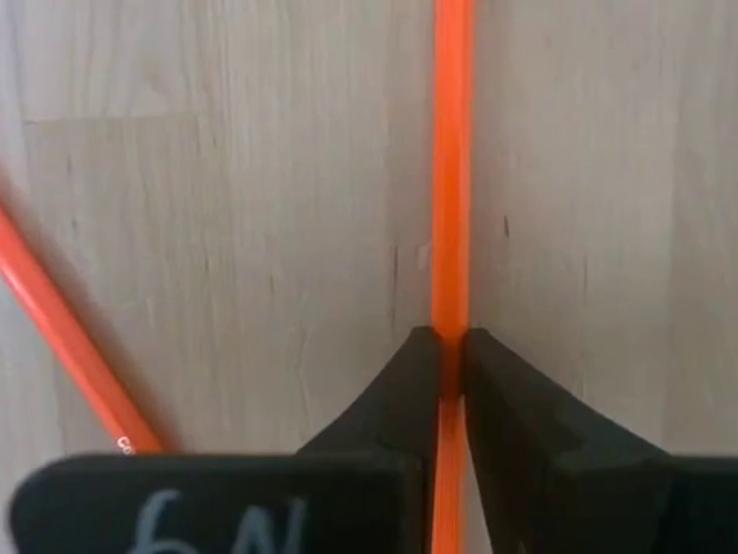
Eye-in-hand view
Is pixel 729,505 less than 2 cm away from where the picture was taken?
no
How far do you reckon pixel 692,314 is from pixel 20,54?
15.2 cm
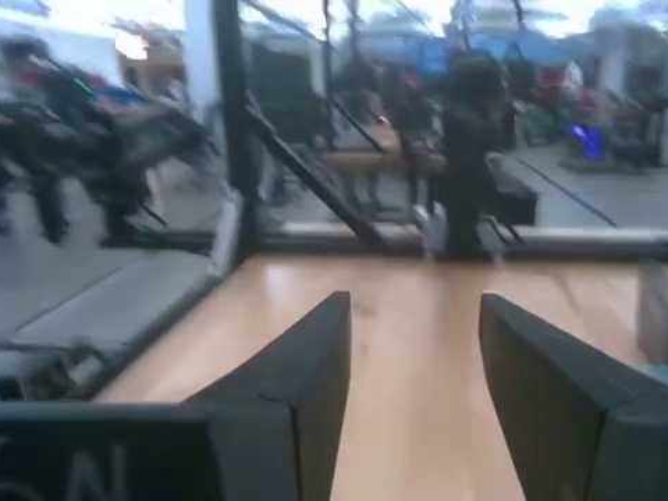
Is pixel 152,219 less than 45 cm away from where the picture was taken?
no
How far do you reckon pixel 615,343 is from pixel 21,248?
413.8 cm
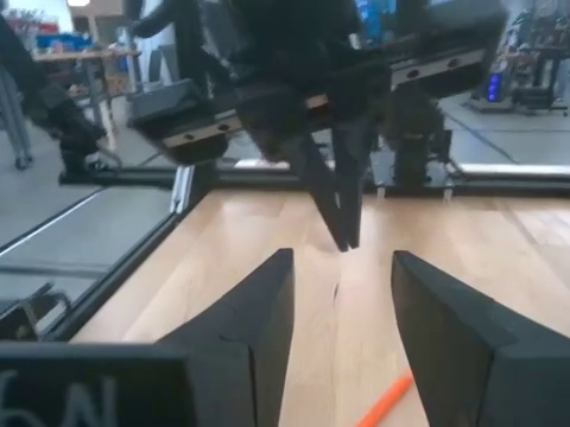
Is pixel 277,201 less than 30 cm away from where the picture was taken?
no
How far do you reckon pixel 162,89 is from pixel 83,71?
443.5 cm
